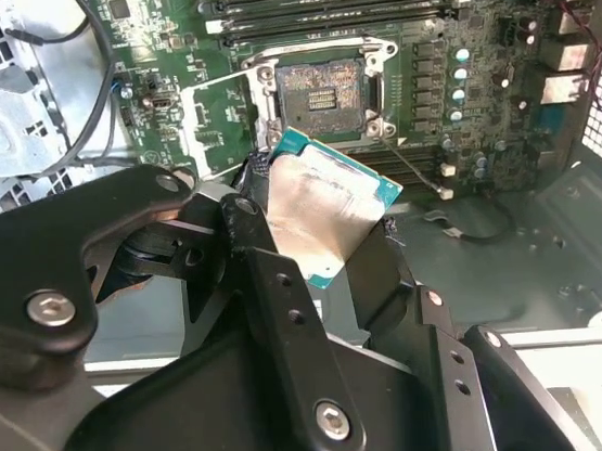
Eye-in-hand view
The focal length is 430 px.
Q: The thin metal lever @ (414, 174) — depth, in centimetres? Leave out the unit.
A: 33.2
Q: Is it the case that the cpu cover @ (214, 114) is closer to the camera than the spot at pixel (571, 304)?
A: Nope.
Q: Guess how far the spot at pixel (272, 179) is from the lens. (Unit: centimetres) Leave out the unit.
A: 13.9
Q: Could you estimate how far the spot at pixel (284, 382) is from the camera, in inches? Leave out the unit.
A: 2.5
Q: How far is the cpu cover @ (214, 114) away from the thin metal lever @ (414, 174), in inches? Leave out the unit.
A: 6.1
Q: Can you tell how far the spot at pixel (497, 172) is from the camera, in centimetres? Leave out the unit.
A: 33.5
